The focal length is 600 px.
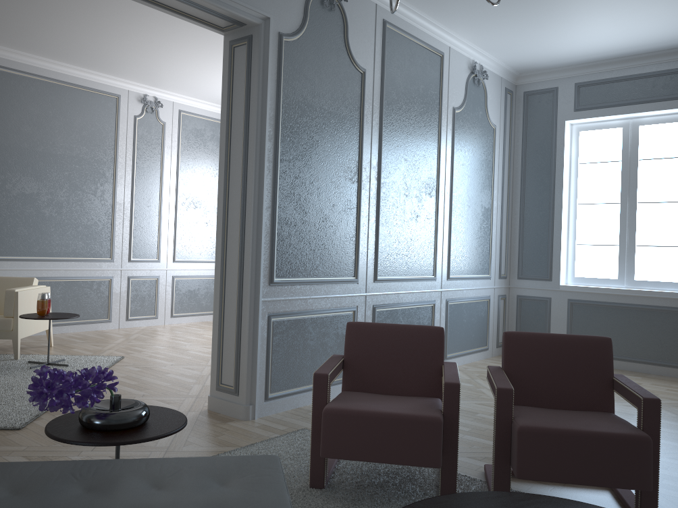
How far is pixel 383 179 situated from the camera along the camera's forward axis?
4214 millimetres

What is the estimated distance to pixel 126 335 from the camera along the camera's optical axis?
6.19 meters

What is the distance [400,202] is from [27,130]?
3.87m

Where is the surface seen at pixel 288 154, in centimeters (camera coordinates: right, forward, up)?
(-30, 347, 58)

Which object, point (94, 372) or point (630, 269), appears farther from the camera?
point (630, 269)

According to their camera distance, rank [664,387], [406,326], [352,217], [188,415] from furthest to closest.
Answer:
[664,387] → [352,217] → [188,415] → [406,326]

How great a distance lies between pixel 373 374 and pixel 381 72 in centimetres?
233

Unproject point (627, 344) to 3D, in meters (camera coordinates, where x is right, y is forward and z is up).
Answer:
(2.51, 5.23, -0.79)

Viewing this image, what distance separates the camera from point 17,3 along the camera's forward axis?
4520 mm

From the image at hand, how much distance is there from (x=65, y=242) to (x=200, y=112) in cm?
233

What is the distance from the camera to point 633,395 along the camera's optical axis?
2247 millimetres

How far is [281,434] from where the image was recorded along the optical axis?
308 cm

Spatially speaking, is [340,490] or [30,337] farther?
[30,337]

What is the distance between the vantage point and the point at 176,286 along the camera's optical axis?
23.7ft

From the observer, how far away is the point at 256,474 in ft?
5.06

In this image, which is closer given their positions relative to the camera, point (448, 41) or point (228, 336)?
point (228, 336)

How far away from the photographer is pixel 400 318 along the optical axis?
4431mm

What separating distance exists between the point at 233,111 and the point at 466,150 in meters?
2.44

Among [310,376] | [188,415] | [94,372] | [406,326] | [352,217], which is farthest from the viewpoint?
[352,217]

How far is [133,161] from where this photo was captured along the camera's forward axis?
22.1 ft

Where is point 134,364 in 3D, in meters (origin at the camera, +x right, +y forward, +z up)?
(-1.61, 4.72, -0.87)

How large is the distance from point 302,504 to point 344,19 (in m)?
2.91

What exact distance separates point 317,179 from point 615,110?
318 centimetres
